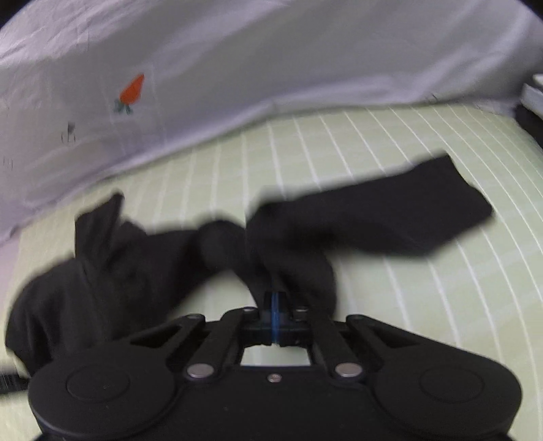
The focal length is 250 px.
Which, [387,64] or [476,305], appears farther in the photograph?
[387,64]

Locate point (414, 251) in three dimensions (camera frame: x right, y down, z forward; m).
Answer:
(0.109, 0.012, 0.179)

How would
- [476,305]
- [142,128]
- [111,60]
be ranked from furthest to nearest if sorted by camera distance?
[142,128]
[111,60]
[476,305]

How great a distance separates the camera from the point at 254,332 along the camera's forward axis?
93 millimetres

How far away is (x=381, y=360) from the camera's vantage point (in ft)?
0.190

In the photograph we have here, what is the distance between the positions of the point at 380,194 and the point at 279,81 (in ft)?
0.701

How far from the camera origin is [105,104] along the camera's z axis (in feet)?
0.889

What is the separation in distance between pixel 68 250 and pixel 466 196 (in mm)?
503

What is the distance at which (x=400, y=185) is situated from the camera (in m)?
0.221

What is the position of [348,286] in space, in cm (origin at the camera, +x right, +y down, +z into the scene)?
(5.3, 3.6, 17.8)

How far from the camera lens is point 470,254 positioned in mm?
166

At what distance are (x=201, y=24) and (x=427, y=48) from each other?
312 millimetres

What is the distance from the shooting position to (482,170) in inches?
8.49

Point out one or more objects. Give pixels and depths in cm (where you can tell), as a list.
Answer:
- black garment [299, 237]
- green checked sheet [424, 305]: 15.4 cm

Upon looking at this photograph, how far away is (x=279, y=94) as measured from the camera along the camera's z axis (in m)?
0.319

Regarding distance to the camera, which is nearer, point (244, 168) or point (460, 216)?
point (460, 216)

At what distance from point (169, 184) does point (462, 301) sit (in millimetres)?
338

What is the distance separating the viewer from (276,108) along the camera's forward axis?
1.091 feet
